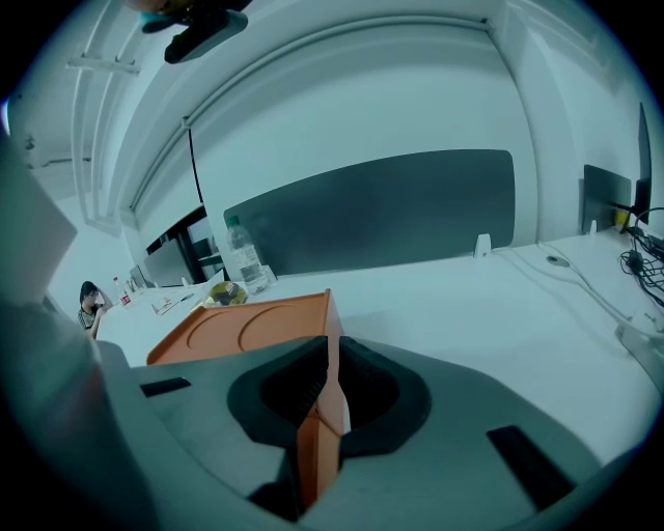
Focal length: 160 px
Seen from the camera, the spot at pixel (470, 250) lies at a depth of 323 mm.
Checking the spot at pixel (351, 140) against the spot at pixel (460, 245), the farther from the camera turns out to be the spot at pixel (351, 140).
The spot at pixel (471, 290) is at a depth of 238 mm.
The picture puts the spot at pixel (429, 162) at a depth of 273 mm.
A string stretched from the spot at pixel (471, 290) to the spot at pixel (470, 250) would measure 148 mm.
